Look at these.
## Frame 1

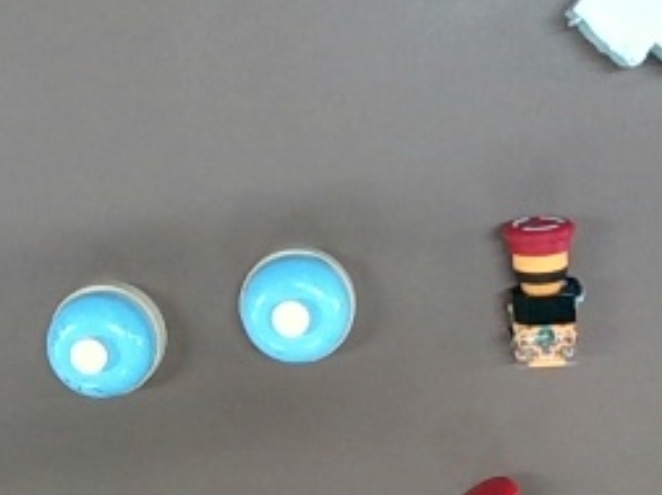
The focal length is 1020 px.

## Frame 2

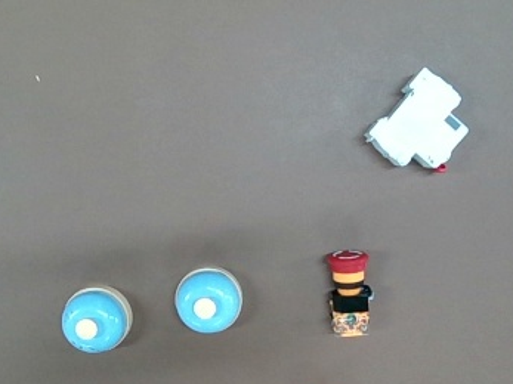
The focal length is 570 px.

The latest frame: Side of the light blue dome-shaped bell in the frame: left.
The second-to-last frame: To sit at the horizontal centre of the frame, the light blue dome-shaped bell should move right.
